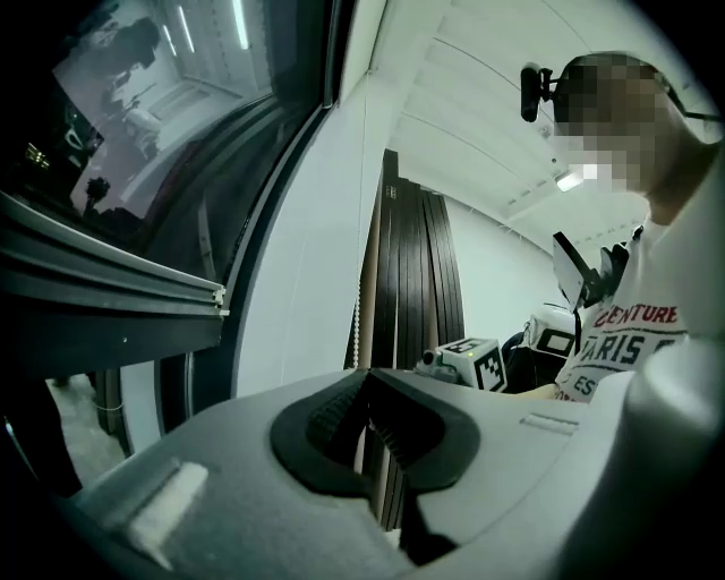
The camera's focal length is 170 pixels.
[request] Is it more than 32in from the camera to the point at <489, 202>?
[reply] Yes.
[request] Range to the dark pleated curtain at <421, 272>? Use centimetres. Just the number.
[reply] 62.5
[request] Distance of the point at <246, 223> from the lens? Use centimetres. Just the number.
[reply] 31.3
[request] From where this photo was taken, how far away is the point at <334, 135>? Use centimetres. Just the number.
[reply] 48.0
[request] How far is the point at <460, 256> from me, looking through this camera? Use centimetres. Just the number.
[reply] 176.9
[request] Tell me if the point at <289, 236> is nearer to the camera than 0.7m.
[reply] Yes.
